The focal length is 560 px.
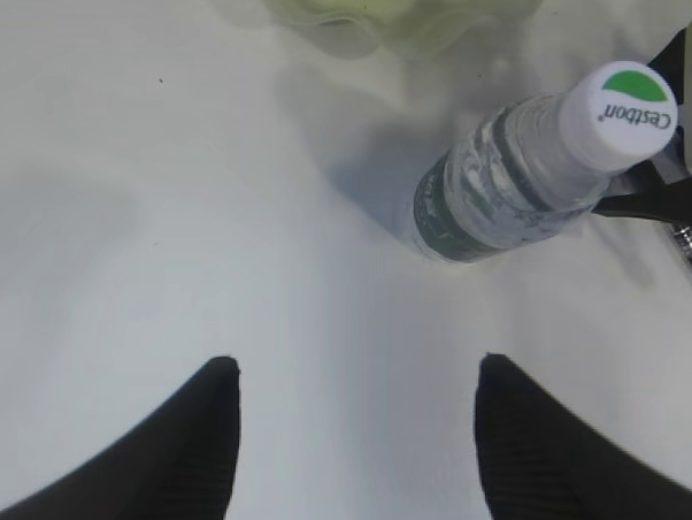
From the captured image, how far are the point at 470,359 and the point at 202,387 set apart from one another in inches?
10.16

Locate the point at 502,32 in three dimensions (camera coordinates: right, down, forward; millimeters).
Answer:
(103, -149, 370)

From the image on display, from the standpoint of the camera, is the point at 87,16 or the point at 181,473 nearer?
the point at 181,473

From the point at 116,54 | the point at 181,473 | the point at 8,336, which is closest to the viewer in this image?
the point at 181,473

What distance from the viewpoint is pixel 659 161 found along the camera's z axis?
370mm

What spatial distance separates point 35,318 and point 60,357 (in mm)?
25

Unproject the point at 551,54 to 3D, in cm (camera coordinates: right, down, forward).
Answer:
(13.5, -13.6, 37.3)

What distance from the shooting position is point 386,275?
1.106ft

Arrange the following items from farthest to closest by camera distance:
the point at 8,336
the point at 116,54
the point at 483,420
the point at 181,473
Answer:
1. the point at 116,54
2. the point at 8,336
3. the point at 483,420
4. the point at 181,473

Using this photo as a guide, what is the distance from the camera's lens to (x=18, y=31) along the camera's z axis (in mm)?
324

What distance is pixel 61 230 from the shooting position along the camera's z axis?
0.31 metres

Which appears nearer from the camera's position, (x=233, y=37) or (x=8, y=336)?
(x=8, y=336)

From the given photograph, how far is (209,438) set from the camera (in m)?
0.10

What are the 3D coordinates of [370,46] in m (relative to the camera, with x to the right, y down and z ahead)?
(0.016, -0.134, 0.354)

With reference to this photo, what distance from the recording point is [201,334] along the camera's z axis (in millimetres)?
317

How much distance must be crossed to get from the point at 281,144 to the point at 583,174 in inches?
7.53

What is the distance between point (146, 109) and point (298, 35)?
102mm

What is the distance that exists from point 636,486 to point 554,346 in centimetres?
28.9

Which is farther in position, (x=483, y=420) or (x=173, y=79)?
(x=173, y=79)

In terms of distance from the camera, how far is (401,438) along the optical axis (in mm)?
326

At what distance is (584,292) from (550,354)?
0.149ft

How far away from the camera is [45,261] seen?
31.1 centimetres

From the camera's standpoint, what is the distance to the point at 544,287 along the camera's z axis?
351 mm
